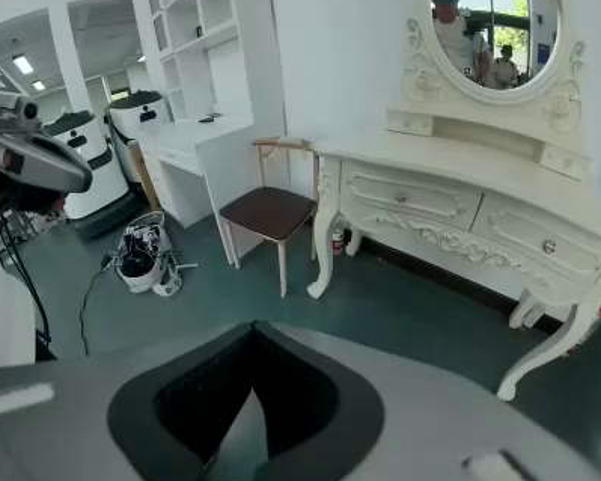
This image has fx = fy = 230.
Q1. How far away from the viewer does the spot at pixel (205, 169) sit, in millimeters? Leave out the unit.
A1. 953

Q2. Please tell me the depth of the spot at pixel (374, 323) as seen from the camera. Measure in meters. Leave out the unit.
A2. 1.072

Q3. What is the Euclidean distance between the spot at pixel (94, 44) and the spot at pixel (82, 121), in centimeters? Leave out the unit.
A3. 302.1

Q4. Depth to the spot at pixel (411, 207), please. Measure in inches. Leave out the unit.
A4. 25.1

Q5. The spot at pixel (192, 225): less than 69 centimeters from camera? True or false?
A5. False.

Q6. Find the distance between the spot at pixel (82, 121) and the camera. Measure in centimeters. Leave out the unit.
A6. 114.6

